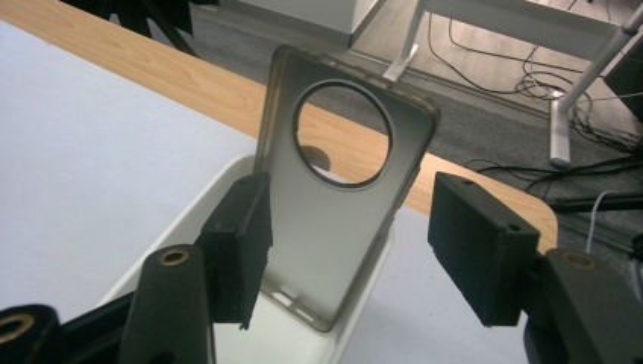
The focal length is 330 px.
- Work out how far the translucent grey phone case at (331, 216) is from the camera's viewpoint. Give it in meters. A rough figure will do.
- Roughly 0.18 meters.
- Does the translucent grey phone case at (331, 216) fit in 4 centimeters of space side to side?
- No.
